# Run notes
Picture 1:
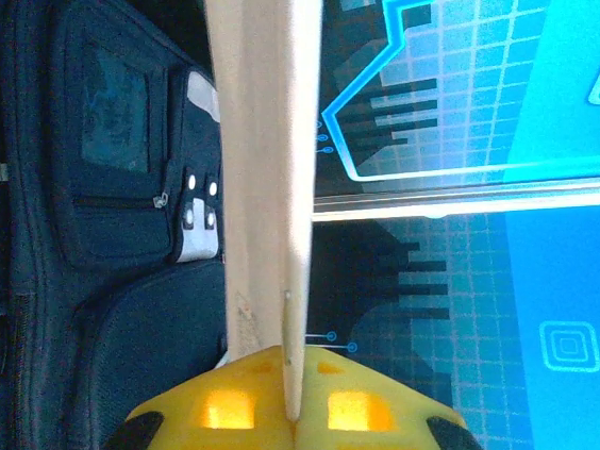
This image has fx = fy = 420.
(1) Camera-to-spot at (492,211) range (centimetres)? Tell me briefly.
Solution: 78 cm or so.
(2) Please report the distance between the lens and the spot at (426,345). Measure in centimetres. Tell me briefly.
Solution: The depth is 74 cm.
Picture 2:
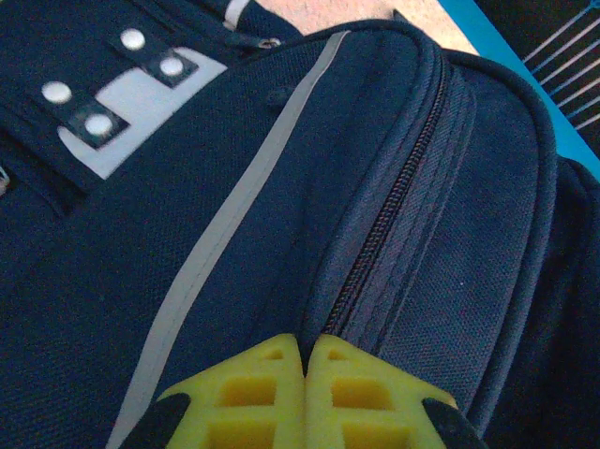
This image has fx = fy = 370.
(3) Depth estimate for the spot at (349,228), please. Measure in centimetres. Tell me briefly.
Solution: Around 9 cm.
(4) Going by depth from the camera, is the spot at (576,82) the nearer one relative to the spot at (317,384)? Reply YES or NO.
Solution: NO
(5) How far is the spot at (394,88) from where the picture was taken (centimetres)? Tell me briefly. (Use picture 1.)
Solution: Approximately 54 cm.
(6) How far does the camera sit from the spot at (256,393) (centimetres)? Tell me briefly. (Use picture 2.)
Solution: Close to 7 cm.
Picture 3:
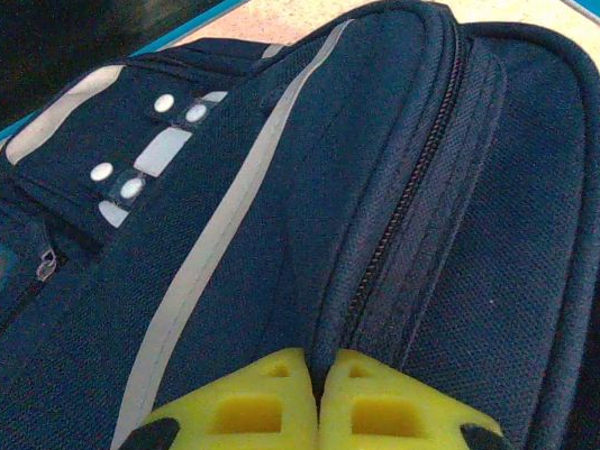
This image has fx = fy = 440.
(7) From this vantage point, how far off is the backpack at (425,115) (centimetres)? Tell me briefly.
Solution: 10 cm from the camera.
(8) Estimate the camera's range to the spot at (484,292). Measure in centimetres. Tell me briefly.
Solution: Roughly 9 cm.
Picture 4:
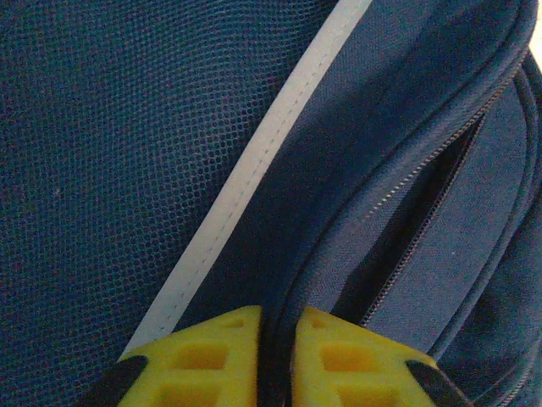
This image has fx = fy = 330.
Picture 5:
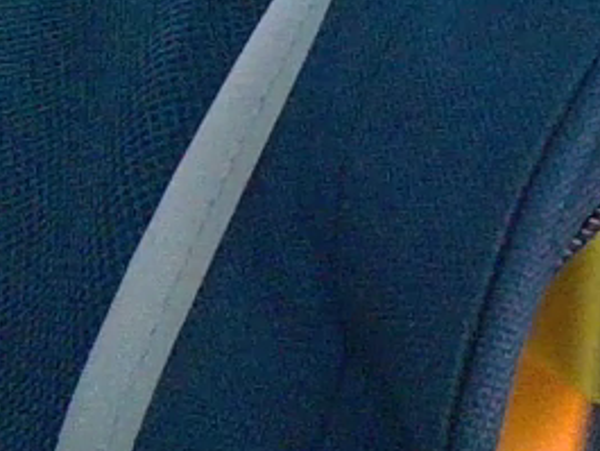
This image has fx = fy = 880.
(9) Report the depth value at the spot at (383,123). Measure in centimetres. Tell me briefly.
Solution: Around 11 cm.
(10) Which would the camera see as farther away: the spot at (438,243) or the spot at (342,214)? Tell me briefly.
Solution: The spot at (342,214), I'd say.
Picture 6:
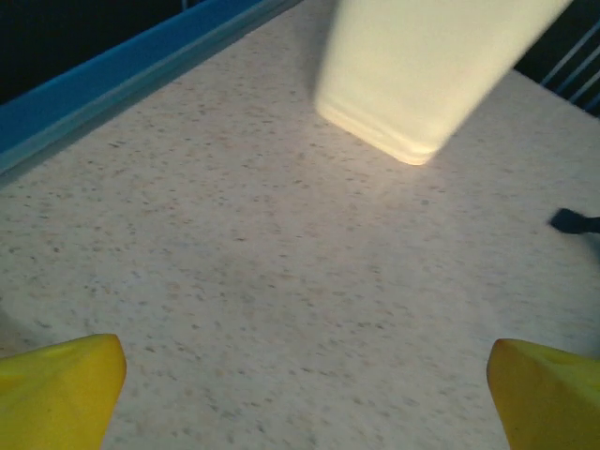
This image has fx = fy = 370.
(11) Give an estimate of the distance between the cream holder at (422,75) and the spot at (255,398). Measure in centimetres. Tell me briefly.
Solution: I'd say 23 cm.
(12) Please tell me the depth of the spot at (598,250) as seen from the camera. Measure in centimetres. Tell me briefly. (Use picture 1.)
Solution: Around 70 cm.
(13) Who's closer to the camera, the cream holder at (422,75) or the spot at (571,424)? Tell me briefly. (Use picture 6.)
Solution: Looks like the spot at (571,424).
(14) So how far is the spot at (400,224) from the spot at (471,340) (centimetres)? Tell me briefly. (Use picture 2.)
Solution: approx 4 cm
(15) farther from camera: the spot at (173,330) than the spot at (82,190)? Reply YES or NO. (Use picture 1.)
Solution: YES
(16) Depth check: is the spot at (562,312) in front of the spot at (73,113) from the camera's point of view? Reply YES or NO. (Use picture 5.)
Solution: YES
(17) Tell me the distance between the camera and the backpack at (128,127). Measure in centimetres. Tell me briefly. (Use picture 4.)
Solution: It's roughly 9 cm from the lens.
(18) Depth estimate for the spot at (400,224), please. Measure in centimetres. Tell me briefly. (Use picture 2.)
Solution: Approximately 10 cm.
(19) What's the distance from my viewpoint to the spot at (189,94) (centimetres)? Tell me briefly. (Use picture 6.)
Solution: Somewhere near 29 cm.
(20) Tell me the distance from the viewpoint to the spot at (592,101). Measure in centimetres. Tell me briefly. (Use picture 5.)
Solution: Roughly 9 cm from the viewpoint.
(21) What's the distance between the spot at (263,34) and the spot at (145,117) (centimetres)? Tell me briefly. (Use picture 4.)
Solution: They're about 4 cm apart.
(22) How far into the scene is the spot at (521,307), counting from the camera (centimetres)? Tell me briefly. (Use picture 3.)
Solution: Estimated at 9 cm.
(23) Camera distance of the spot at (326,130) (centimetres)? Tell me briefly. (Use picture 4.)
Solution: About 10 cm.
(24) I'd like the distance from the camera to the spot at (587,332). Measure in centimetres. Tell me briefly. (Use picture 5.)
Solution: It's 13 cm away.
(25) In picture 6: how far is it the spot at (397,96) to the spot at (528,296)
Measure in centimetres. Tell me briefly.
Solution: About 17 cm apart.
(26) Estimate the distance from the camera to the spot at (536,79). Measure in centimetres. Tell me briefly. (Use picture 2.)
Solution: Around 48 cm.
